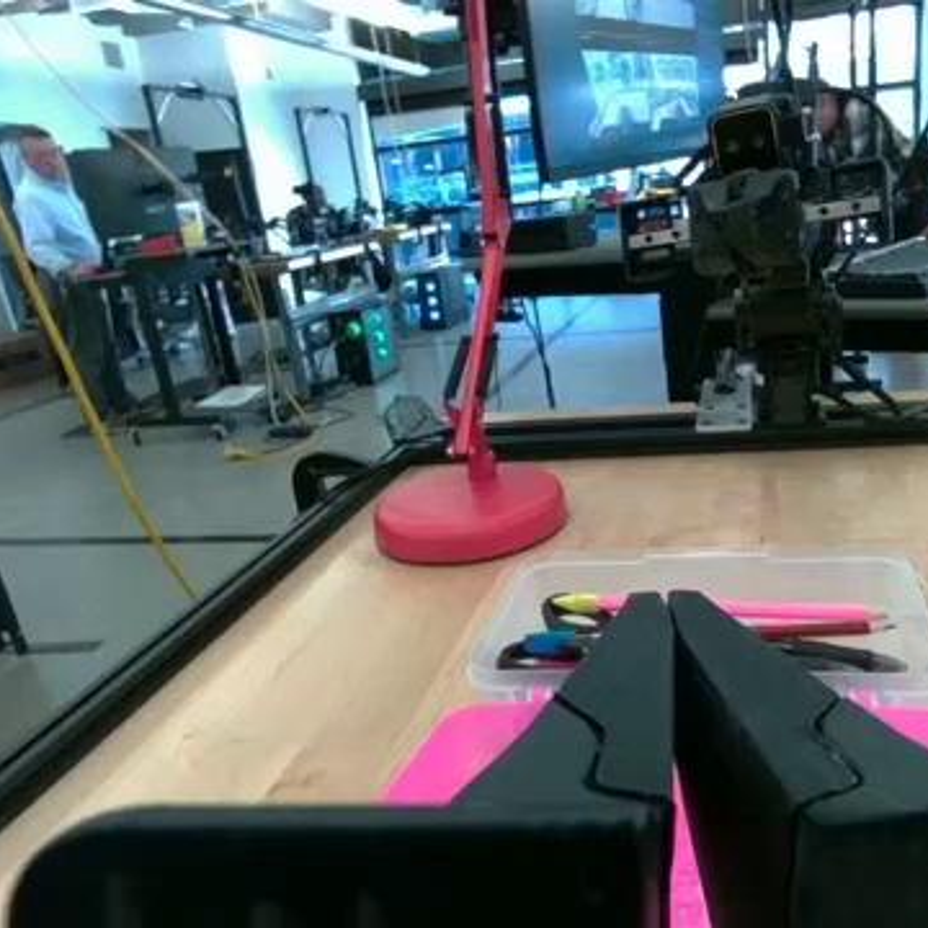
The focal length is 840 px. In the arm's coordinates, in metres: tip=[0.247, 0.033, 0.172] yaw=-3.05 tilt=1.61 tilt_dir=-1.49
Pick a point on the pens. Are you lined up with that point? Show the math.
Pens: pixel (782, 609)
Spot straight below the gripper: below the picture
Gap right in the picture ~ 0.080 m
Gap up in the picture ~ 0.299 m
Picture right, in the arm's axes = (cos(yaw), sin(yaw)) = (cos(-3.05), sin(-3.05)) = (-0.996, -0.091)
Picture up, in the arm's axes = (-sin(yaw), cos(yaw)) = (0.091, -0.996)
Move = gap right * picture right + gap up * picture up = 0.080 * (-0.996, -0.091) + 0.299 * (0.091, -0.996) = (-0.052, -0.305) m
New position = tip + move = (0.247, 0.033) + (-0.052, -0.305) = (0.195, -0.272) m
Distance to move = sqrt((-0.052)**2 + (-0.305)**2) = 0.309 m
Lined up (within 0.02 m)? 0.309 >= 0.02, so no
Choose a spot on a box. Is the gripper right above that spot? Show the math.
Box: pixel (916, 653)
Spot straight below the gripper: below the picture
Gap right in the picture ~ 0.137 m
Gap up in the picture ~ 0.262 m
Picture right, in the arm's axes = (cos(yaw), sin(yaw)) = (cos(-3.05), sin(-3.05)) = (-0.996, -0.091)
Picture up, in the arm's axes = (-sin(yaw), cos(yaw)) = (0.091, -0.996)
Move = gap right * picture right + gap up * picture up = 0.137 * (-0.996, -0.091) + 0.262 * (0.091, -0.996) = (-0.113, -0.273) m
New position = tip + move = (0.247, 0.033) + (-0.113, -0.273) = (0.134, -0.240) m
Distance to move = sqrt((-0.113)**2 + (-0.273)**2) = 0.295 m
Lined up (within 0.02 m)? 0.295 >= 0.02, so no
